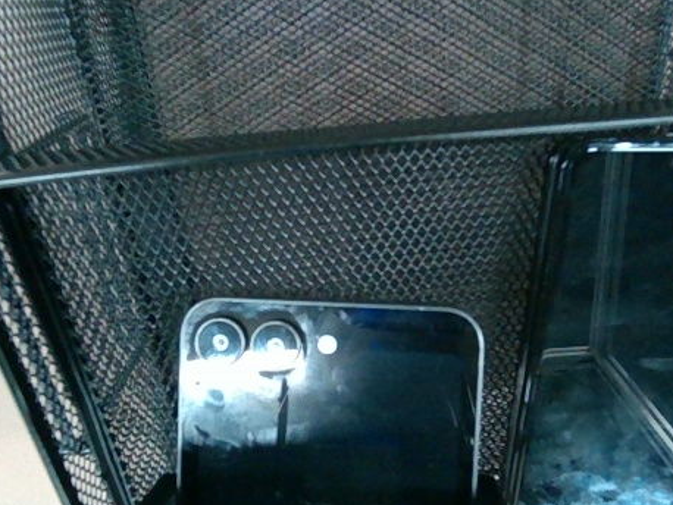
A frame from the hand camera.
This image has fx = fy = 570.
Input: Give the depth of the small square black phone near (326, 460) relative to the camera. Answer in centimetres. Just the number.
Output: 13.9
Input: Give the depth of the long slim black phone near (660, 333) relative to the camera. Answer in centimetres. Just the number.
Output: 15.9
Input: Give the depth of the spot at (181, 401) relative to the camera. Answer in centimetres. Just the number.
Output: 14.0
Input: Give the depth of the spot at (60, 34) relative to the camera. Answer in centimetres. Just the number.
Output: 18.3
